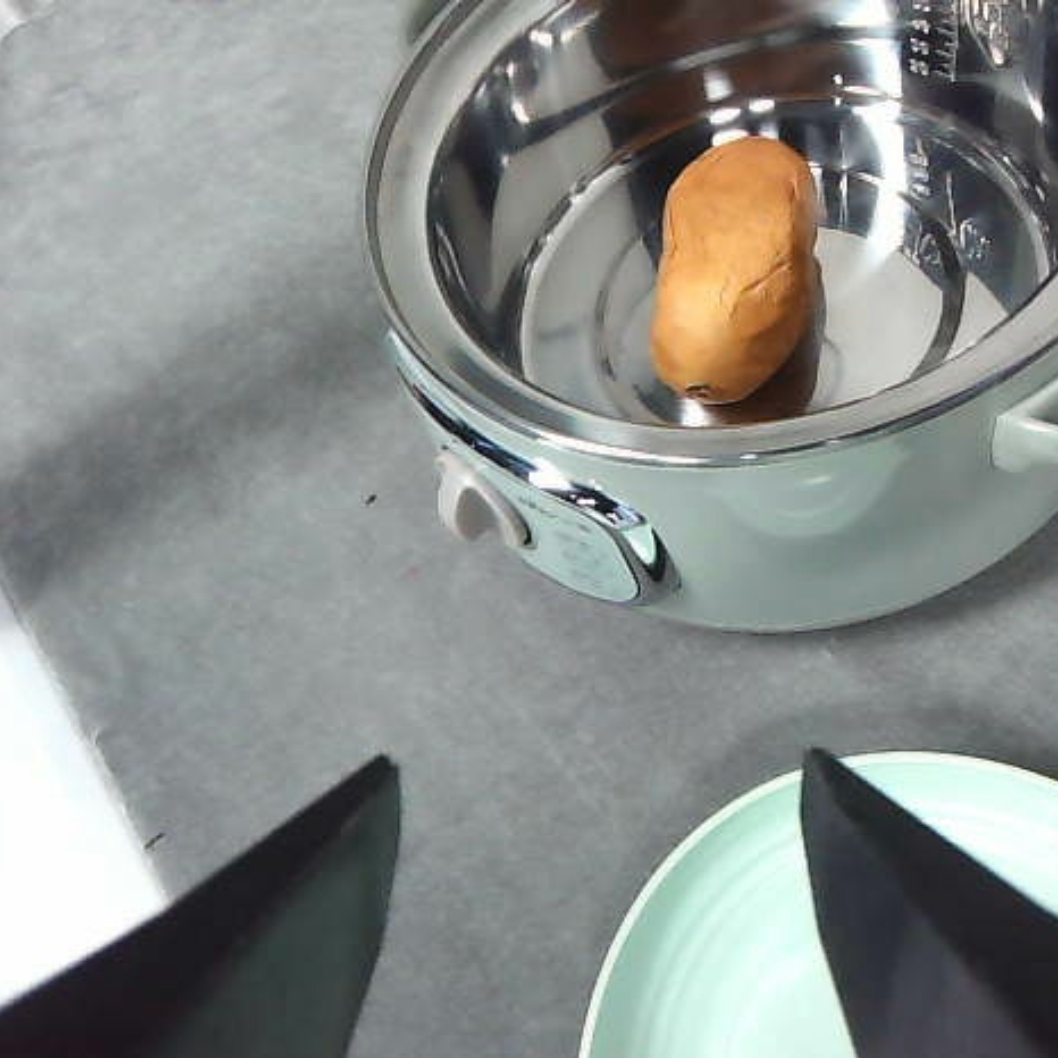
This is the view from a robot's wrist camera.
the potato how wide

0.052 m

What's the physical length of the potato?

0.089 m

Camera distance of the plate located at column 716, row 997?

0.320 m

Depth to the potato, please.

0.325 m

